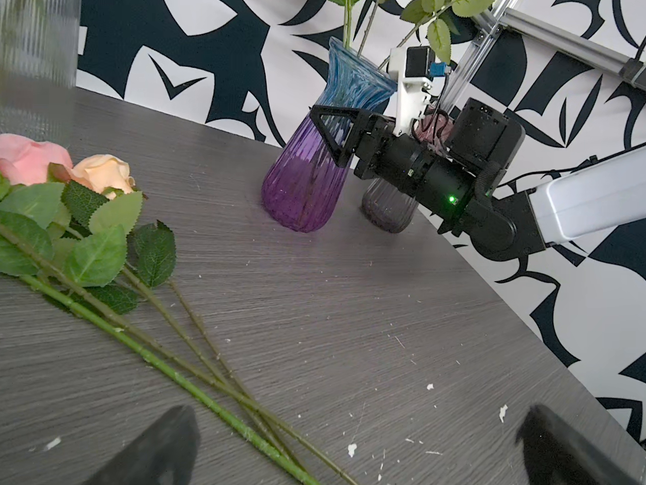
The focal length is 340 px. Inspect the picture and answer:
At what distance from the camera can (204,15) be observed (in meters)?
0.534

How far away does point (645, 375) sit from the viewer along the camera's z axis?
0.549 m

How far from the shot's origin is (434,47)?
468 millimetres

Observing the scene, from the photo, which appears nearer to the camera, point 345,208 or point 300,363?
point 300,363

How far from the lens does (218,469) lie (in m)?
0.230

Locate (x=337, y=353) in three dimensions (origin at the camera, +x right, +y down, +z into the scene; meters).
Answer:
(0.017, 0.105, 0.352)

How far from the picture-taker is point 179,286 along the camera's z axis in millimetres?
324

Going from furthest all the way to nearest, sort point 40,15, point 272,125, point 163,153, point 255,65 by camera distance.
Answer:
point 272,125, point 255,65, point 163,153, point 40,15

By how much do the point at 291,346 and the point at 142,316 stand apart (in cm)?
12.6

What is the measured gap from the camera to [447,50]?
47.3 cm

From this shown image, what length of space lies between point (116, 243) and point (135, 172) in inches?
6.42

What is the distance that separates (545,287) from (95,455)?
75.3cm

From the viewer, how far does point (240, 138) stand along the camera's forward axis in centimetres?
63.1

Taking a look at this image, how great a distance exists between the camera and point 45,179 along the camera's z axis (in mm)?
289

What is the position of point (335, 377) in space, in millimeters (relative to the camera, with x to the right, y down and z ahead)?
(14, 119, 327)

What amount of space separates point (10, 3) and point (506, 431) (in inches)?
23.92

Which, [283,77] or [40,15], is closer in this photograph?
[40,15]

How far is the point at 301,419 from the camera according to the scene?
28.2 cm

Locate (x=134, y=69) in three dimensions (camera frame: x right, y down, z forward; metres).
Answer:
(-0.281, -0.244, 0.537)

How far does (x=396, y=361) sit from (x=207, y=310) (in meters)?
0.208

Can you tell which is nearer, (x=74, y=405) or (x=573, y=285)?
(x=74, y=405)

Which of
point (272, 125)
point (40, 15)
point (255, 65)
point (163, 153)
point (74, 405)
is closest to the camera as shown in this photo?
point (74, 405)

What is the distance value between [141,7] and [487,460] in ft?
2.242
